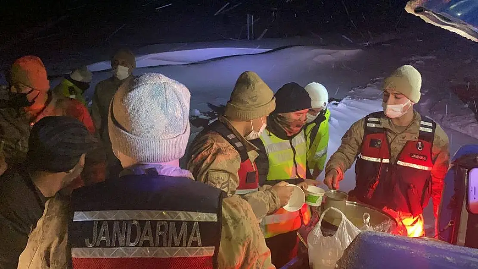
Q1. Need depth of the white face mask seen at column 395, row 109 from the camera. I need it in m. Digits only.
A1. 2.30

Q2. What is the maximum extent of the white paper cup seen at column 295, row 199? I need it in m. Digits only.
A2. 0.12

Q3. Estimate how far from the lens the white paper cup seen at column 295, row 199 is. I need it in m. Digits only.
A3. 2.29

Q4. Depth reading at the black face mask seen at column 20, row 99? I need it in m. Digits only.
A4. 2.26

